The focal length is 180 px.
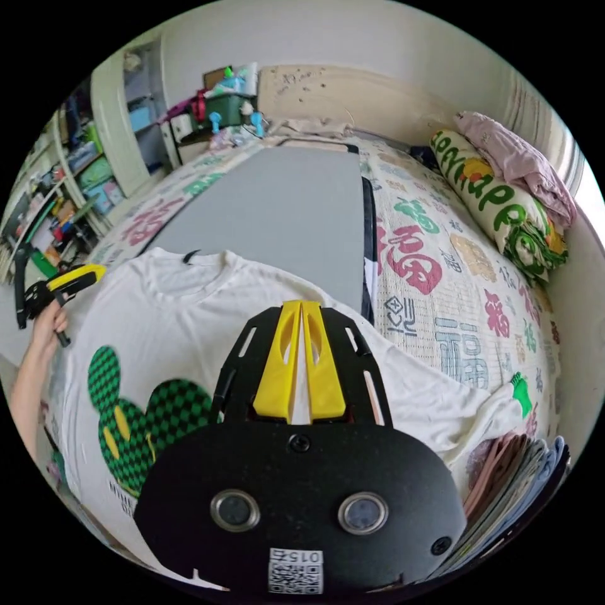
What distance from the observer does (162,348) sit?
0.239 m

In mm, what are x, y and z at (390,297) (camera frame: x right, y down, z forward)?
(171, -19, 313)

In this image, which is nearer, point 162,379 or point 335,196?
point 162,379

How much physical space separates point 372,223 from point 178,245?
48.3cm

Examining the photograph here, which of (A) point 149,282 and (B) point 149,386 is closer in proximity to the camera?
(B) point 149,386

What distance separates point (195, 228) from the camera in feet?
1.264

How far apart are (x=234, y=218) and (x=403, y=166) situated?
3.590 ft

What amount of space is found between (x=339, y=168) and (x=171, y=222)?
2.109 ft

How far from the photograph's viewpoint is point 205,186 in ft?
1.706

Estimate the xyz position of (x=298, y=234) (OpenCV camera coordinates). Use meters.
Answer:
(-0.004, -0.157, 0.366)

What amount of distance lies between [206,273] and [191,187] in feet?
1.776

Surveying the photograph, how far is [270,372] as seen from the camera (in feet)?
0.241

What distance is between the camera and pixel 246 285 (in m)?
0.296

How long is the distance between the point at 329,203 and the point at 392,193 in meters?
0.320

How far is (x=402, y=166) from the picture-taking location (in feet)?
2.538

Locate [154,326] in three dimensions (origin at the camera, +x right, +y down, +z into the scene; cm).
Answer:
(-26.3, 3.5, 25.6)

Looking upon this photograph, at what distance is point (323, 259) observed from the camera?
0.331 meters

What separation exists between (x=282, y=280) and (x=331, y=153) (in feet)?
2.821

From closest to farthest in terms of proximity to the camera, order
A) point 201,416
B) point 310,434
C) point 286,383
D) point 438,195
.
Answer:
point 310,434
point 286,383
point 201,416
point 438,195

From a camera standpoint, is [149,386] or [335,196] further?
[335,196]

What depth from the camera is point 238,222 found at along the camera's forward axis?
390 millimetres

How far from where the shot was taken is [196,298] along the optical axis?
11.11 inches

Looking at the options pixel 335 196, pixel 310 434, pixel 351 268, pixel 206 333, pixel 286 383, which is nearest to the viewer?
pixel 310 434
